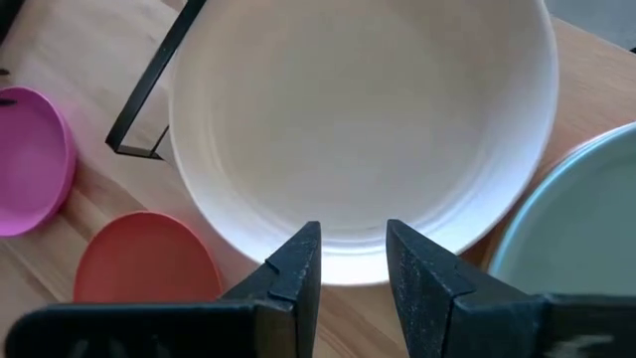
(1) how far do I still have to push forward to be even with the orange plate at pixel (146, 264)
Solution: Estimated 22.8 centimetres.
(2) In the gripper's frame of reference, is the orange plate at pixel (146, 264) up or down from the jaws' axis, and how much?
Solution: It's 17.6 centimetres down.
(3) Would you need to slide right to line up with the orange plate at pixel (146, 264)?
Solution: No
